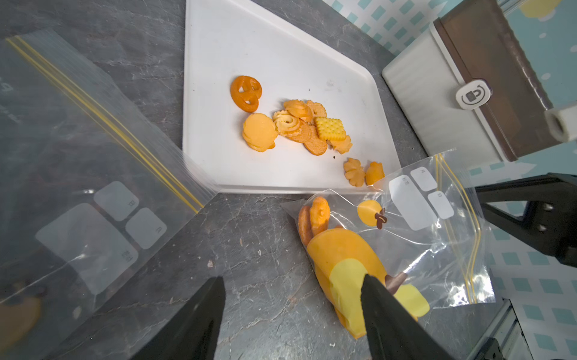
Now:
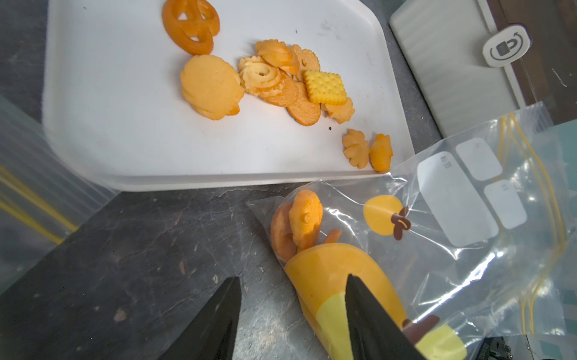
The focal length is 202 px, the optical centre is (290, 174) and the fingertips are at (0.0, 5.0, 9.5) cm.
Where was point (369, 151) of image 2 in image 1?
[364, 174]
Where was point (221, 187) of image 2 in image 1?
[263, 194]
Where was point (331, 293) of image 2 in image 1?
[339, 259]
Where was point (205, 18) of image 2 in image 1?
[254, 89]
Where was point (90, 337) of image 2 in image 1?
[197, 273]
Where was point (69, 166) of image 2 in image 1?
[192, 176]
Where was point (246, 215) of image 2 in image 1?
[278, 214]
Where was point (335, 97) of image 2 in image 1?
[337, 136]
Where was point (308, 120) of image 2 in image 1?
[318, 151]
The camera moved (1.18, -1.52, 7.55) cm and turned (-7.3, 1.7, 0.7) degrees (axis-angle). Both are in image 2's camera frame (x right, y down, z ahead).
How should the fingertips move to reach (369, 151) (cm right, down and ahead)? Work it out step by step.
Same point in image 1: (364, 174)
Lens distortion: small
Without the rotation = (364, 174) rotated by (7.3, -1.7, -0.7) degrees = (358, 147)
Parallax in x = 358 - 369 = -11 px
Pixels from centre = 358 - 290 = 68 px
Depth = (focal length × move right - pixels from centre × move ahead) / parallax = (202 × 1.18 - 68 × 7.55) / (-11) = (238.36 - 513.4) / (-11) = -275.04 / (-11) = 25.0 cm
Right of the camera ≈ 9.7 cm
Down from the camera ≈ -2.7 cm
Offset = (right, down, depth) - fingertips = (9.7, -2.7, 25.0) - (0.0, 5.0, 9.5) = (9.7, -7.7, 15.5) cm
Between the fingers? no
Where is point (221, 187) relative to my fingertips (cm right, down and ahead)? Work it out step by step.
Same point in image 1: (263, 194)
Lens distortion: small
Without the rotation = (263, 194) rotated by (7.3, -1.7, -0.7) degrees = (257, 169)
Parallax in x = 257 - 221 = 36 px
Pixels from centre = 257 - 290 = -33 px
Depth = (focal length × move right - pixels from centre × move ahead) / parallax = (202 × 1.18 - (-33) × 7.55) / 36 = (238.36 - (-249.15)) / 36 = 487.51 / 36 = 13.5 cm
Right of the camera = (x - centre x) × depth / focal length = (221 - 290) × 13.5 / 202 = -4.6 cm
Down from the camera = (y - centre y) × depth / focal length = (187 - 174) × 13.5 / 202 = 0.9 cm
Offset = (right, down, depth) - fingertips = (-4.6, 0.9, 13.5) - (0.0, 5.0, 9.5) = (-4.6, -4.1, 4.0) cm
Between the fingers? no
